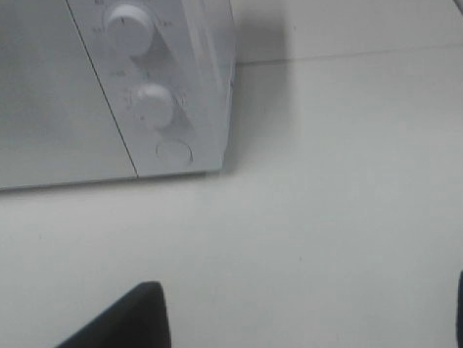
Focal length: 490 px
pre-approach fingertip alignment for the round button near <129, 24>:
left by 13.7cm; up by 4.9cm
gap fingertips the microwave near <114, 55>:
39.0cm
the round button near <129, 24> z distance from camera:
40.6cm
